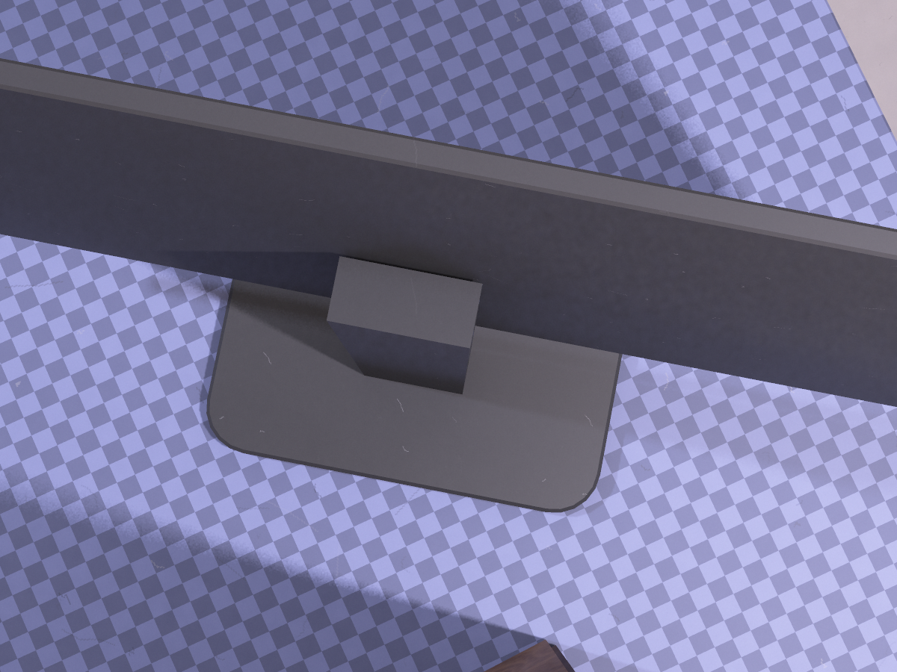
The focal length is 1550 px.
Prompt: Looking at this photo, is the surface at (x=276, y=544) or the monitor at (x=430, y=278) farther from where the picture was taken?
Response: surface at (x=276, y=544)

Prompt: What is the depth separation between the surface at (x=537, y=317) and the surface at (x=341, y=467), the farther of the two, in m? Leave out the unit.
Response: 0.180

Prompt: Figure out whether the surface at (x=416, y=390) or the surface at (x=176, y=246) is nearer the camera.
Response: surface at (x=176, y=246)

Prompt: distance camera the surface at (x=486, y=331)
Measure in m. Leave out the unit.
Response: 0.853

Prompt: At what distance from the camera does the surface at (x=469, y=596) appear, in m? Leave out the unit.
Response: 0.848

